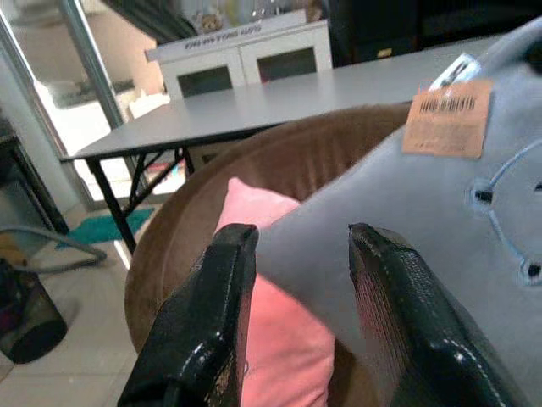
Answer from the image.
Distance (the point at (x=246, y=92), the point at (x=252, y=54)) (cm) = 19.7
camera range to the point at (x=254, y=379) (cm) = 43.0
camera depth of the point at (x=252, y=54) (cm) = 129.9
